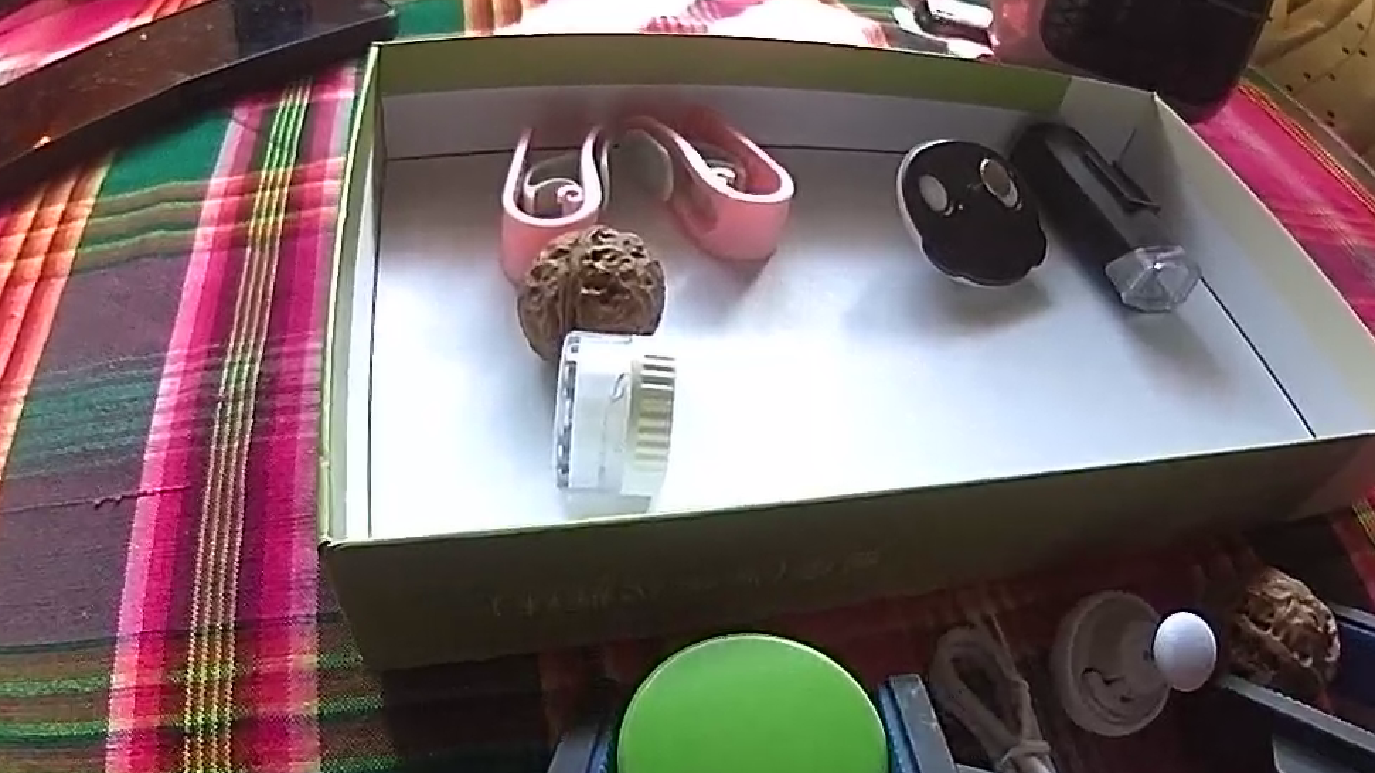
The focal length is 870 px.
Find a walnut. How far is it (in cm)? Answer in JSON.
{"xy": [592, 283], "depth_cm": 15.6}
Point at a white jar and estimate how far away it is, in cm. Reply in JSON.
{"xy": [613, 411], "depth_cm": 13.4}
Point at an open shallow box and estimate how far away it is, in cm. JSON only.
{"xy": [408, 595], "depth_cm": 10.9}
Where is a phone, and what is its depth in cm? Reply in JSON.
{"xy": [167, 78], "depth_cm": 20.2}
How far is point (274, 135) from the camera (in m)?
0.207
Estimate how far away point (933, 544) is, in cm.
13.6
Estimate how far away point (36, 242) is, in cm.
16.8
